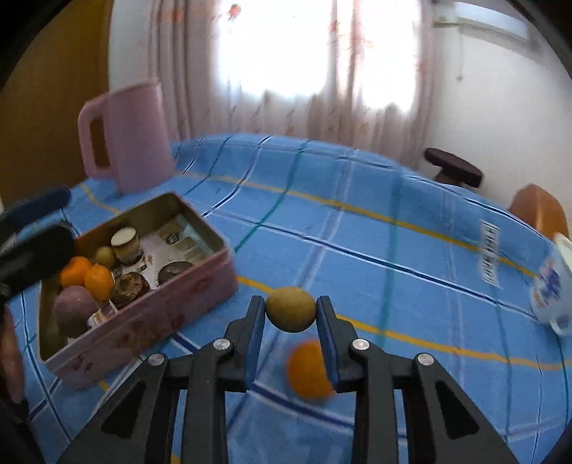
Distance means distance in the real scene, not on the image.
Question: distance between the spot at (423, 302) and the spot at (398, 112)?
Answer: approx 195.7 centimetres

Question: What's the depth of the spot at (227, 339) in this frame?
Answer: About 7.8 centimetres from the camera.

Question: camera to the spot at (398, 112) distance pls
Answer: Maybe 147.2 centimetres.

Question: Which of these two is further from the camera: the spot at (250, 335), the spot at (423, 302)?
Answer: I'd go with the spot at (423, 302).

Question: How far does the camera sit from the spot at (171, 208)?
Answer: Around 24.7 centimetres.

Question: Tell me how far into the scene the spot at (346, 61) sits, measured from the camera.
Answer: The depth is 94.9 centimetres.

